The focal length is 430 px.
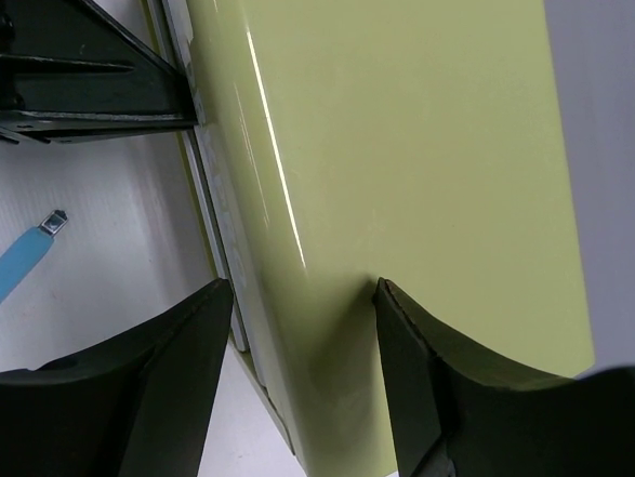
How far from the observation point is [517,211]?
17.2 cm

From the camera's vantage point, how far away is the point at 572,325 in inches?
7.33

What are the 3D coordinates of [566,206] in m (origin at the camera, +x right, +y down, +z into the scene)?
(0.108, -0.014, 0.182)

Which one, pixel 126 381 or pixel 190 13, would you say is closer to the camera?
pixel 126 381

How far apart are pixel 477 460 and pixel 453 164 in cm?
11.8

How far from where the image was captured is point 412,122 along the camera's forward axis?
15.2 centimetres

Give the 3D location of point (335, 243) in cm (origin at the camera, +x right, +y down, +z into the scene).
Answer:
(0.6, 0.2, 14.3)

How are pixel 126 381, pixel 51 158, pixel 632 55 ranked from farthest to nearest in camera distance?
pixel 632 55 > pixel 51 158 > pixel 126 381

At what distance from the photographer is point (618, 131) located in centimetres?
40.3

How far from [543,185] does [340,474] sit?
14.0 centimetres

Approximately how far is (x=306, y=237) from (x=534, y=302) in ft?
0.349

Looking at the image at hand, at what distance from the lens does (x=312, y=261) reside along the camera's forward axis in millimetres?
141

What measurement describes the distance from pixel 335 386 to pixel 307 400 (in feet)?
0.036

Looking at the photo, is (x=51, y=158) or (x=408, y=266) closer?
(x=408, y=266)

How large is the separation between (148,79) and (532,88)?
0.527 feet

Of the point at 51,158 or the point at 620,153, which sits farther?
the point at 620,153

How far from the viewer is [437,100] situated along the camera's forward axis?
15.5 cm

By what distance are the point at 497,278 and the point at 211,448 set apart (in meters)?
0.278

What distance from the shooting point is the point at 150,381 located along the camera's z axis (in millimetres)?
80

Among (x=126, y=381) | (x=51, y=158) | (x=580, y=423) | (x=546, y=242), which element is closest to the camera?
(x=580, y=423)

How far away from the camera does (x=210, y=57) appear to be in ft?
0.438

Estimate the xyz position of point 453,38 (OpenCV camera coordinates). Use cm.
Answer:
(5.1, -7.4, 15.6)

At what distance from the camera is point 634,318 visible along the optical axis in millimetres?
422
